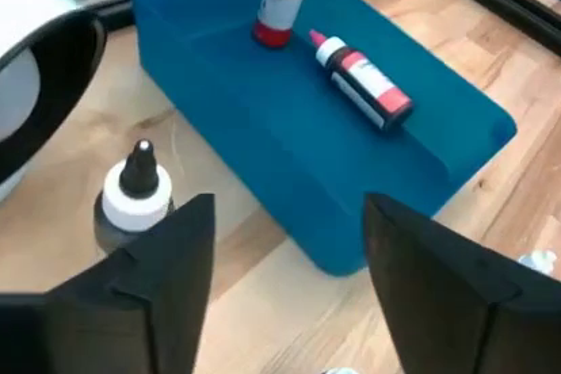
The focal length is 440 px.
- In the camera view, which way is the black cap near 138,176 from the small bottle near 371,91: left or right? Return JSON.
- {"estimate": "left"}
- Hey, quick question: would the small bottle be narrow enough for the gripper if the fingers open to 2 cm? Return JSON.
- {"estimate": false}
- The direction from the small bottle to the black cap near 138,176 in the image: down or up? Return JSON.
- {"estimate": "down"}
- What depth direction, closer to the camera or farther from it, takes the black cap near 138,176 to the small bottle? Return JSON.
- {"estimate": "farther"}
